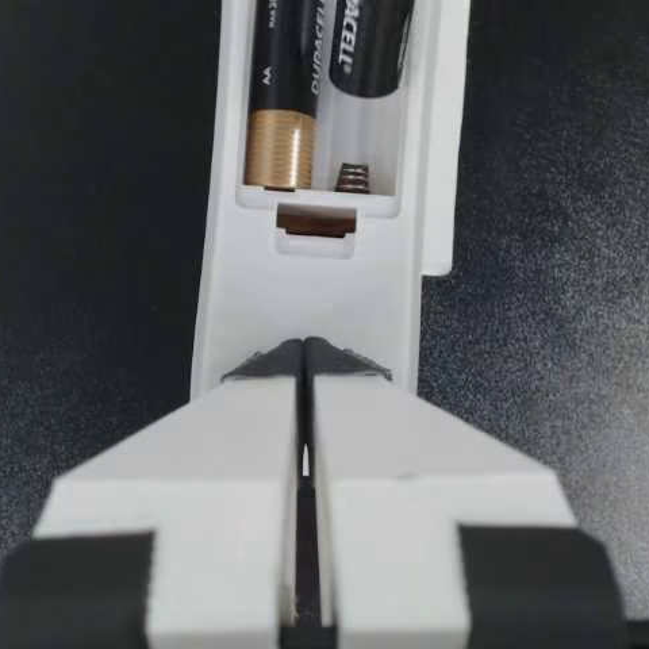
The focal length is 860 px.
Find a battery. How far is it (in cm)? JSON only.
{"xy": [287, 70], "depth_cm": 17.7}
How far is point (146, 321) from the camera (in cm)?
19.8
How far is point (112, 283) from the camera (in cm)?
19.8
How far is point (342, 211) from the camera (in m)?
0.176
